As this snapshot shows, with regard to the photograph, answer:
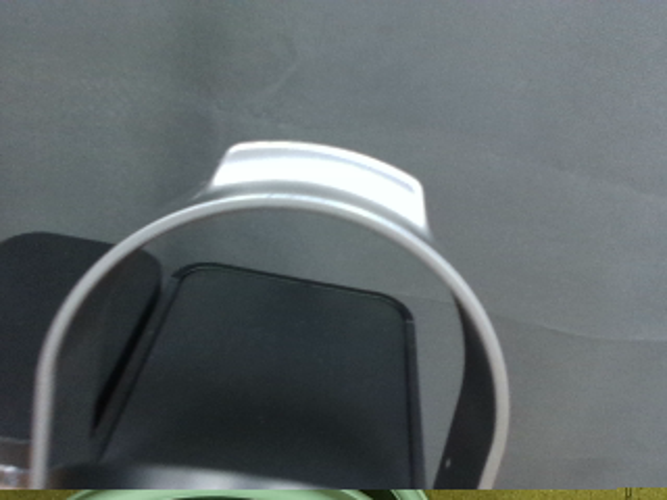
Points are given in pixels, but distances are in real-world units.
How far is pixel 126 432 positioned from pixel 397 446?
100 mm

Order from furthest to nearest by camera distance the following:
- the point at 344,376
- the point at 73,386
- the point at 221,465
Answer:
the point at 344,376 → the point at 221,465 → the point at 73,386

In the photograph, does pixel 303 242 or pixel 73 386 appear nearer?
pixel 73 386

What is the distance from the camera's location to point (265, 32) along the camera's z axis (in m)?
0.40

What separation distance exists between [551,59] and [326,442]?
1.012 feet

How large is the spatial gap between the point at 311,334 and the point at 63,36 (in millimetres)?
263

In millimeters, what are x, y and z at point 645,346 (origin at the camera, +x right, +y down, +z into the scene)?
(248, 80, 529)

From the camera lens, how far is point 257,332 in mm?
283

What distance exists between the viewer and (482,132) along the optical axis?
1.471ft

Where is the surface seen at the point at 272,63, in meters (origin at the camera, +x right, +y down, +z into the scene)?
(-0.046, -0.119, 0.409)

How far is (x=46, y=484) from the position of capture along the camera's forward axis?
0.16m

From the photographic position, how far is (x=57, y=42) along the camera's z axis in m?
0.41

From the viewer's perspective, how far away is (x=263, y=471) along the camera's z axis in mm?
226

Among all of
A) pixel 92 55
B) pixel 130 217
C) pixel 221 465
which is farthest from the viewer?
pixel 130 217

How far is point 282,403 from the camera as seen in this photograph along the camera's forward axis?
0.25m

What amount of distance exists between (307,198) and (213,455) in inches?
4.78

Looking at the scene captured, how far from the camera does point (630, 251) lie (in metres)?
0.49

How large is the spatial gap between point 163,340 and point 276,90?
207 mm

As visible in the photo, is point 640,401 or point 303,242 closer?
point 303,242

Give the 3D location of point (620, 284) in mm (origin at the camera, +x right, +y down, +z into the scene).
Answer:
(215, 27, 500)

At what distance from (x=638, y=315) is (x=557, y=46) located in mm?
228

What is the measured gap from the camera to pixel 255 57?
1.337 ft
